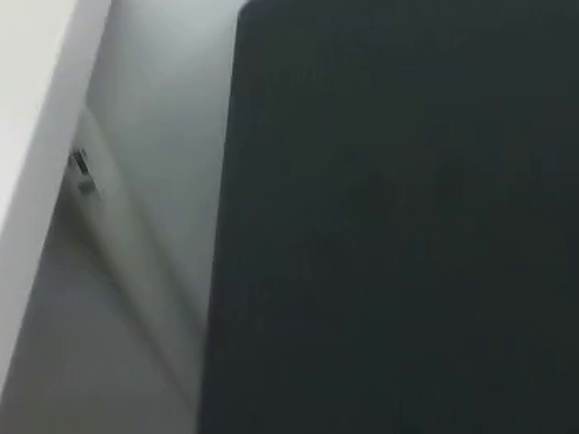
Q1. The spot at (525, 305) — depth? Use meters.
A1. 0.421m

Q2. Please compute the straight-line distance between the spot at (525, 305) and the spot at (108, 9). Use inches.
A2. 13.8in

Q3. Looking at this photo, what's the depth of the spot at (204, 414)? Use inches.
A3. 16.5in

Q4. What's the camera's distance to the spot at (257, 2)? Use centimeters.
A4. 67.7cm

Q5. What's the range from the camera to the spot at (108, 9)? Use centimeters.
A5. 64.2cm

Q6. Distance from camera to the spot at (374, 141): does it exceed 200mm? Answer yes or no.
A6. Yes

